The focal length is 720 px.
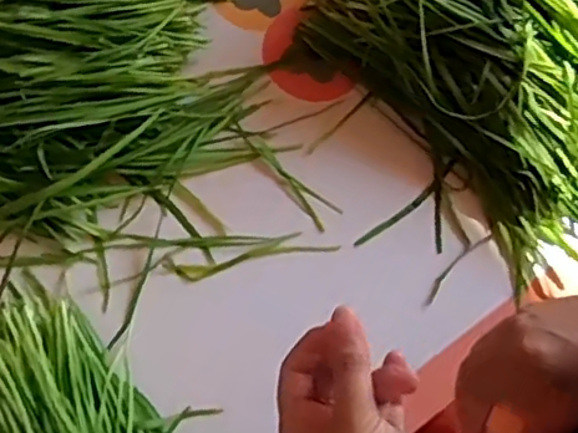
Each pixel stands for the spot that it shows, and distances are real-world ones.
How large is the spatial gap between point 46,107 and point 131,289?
0.175 m

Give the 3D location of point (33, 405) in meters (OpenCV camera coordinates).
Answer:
(-0.185, 0.134, 0.536)

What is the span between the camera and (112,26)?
0.635 m

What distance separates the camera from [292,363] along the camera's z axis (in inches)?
15.62

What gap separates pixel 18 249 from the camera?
63.2 cm

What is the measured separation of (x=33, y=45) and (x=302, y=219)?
28.7cm

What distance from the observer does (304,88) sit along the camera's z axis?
2.236 feet

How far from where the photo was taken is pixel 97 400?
58.0 centimetres

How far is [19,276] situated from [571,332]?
0.435 metres

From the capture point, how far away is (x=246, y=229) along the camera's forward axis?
0.645m

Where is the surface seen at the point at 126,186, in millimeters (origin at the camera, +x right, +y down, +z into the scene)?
(-147, -28, 646)

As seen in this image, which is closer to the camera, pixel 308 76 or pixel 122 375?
pixel 122 375

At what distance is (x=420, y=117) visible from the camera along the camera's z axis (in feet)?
2.171

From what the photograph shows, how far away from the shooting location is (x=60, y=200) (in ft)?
2.053

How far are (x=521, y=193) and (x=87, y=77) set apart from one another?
1.273 feet

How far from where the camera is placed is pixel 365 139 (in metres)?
0.669

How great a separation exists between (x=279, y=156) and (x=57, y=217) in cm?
20.5

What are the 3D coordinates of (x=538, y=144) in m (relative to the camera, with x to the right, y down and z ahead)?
(0.209, -0.063, 0.626)

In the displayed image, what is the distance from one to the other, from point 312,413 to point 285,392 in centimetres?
1.7
